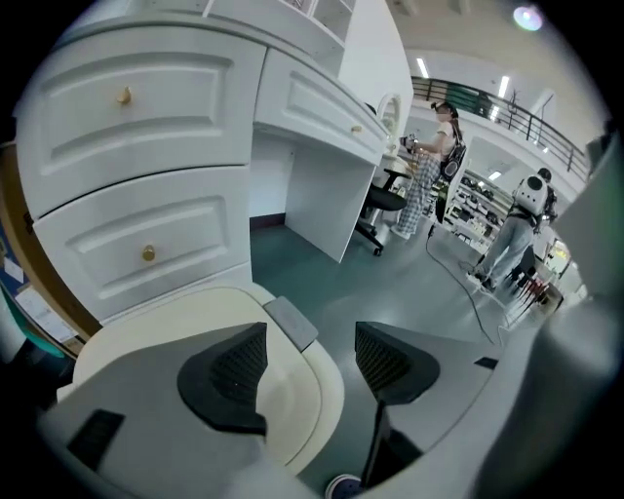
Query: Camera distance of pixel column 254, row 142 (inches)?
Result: I'd estimate 30.4 in.
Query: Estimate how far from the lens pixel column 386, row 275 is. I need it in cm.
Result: Close to 103.0 cm.
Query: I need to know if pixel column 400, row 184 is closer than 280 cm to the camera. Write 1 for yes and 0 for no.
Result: 1
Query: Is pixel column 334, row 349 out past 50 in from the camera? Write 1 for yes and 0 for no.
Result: 0
